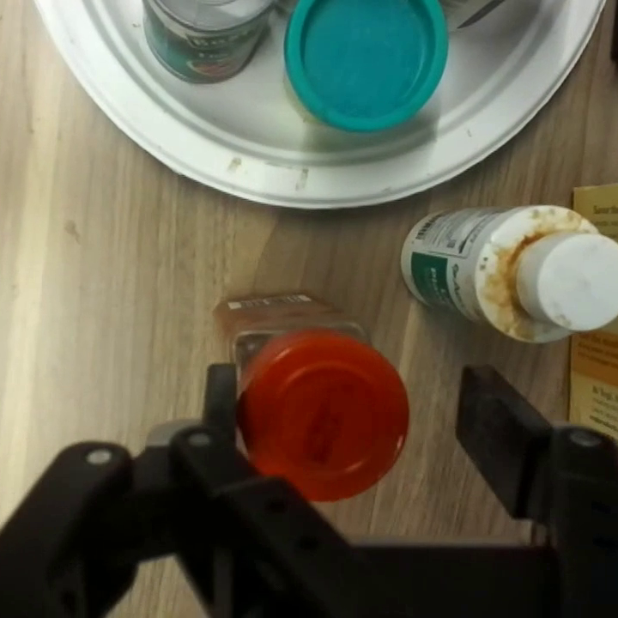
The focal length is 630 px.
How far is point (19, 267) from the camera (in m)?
0.255
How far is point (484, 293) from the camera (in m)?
0.187
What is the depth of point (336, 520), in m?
0.277
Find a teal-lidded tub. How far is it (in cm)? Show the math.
Location: (366, 59)
Endpoints: (285, 66), (445, 66)
Size in pixels = 445 - 285 = 160 px
Physical size ~ 5.0 cm
Distance from the camera = focal length * physical size / size in pixels = 630 * 5.0 / 160 = 19.7 cm
